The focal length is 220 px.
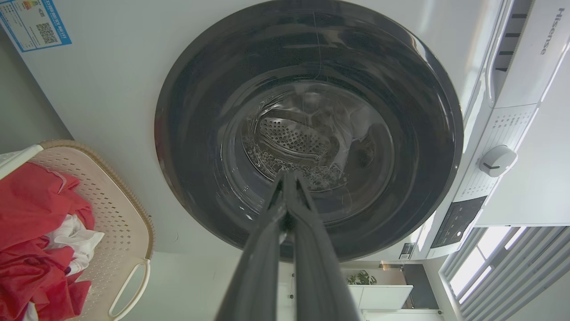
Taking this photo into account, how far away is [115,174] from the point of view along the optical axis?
404 millimetres

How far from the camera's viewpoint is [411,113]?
30.8cm

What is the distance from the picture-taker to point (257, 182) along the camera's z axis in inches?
18.27

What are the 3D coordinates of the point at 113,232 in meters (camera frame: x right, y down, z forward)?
(-0.356, 0.128, 0.440)

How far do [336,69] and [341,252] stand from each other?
14.45 inches

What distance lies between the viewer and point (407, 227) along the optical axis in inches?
16.13

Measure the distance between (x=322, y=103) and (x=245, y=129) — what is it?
0.467 feet

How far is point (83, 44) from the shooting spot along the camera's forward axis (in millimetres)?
334

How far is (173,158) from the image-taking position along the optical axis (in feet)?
1.306

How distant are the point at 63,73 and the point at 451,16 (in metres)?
0.611

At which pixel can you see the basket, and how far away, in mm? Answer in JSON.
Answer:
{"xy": [120, 214], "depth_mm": 440}

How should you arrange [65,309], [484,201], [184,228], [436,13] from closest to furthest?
[436,13]
[65,309]
[484,201]
[184,228]

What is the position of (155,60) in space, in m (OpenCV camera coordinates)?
(-0.204, -0.171, 0.333)

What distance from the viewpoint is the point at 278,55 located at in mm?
293

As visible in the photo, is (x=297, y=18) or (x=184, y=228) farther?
(x=184, y=228)

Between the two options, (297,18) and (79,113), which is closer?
(297,18)

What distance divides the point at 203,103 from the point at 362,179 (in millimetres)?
313

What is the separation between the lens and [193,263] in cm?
92.8
